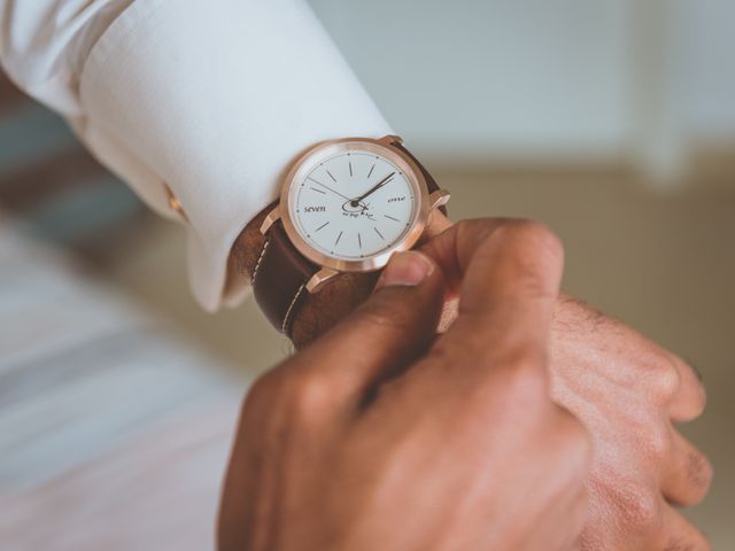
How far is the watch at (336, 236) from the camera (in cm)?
27.9
